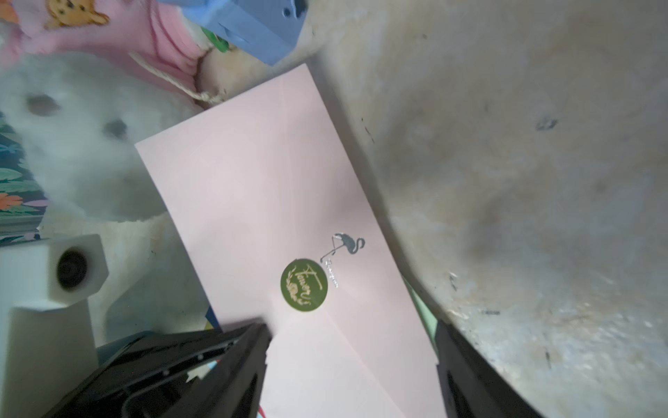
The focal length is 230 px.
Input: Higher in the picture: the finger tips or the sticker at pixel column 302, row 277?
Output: the sticker at pixel column 302, row 277
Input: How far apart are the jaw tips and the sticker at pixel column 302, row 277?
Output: 2.0 in
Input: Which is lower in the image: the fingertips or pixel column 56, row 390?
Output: pixel column 56, row 390
